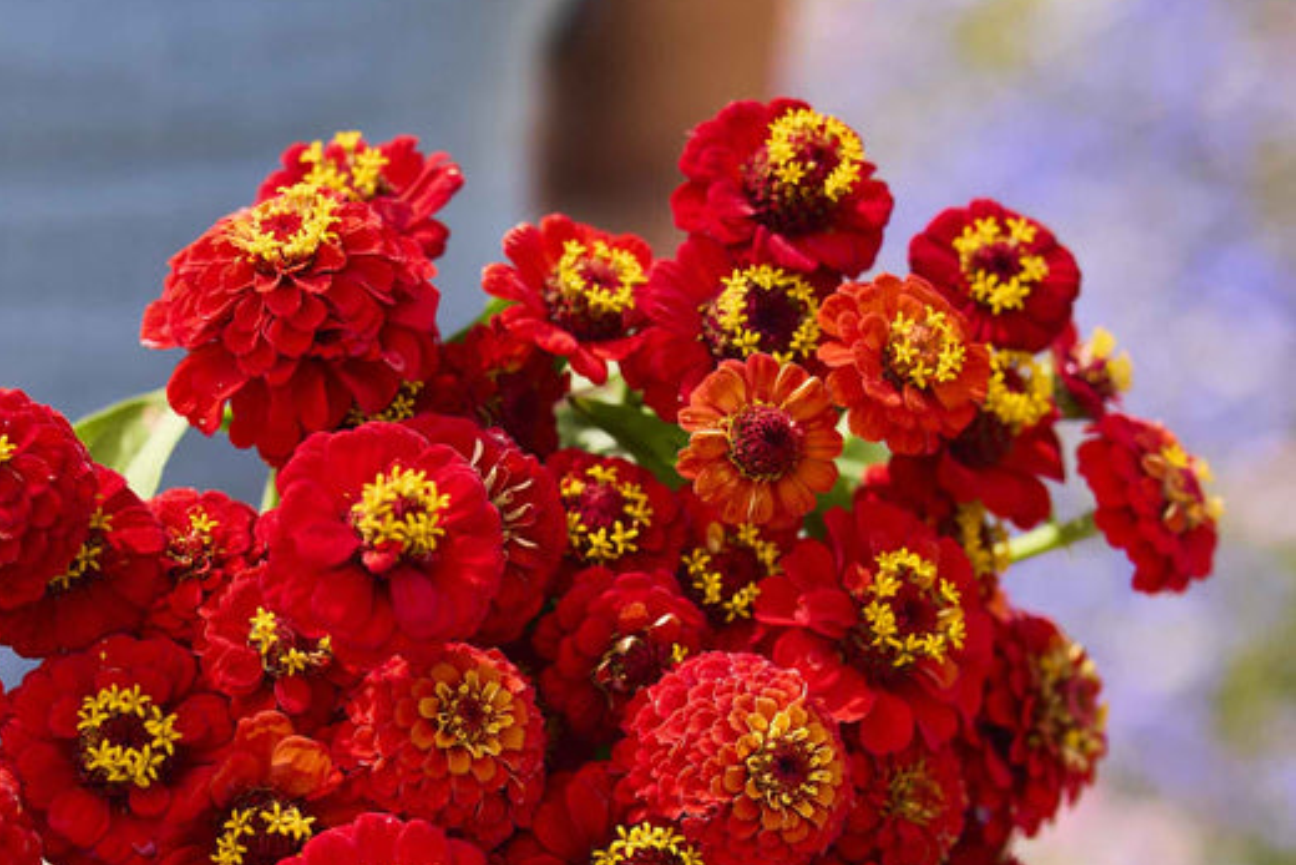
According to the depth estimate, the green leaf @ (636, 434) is sixty centimetres from the camera.
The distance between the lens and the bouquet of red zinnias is fifty-one centimetres.
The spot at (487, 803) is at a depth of fifty-two centimetres.
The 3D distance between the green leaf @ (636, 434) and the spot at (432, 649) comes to ten centimetres.
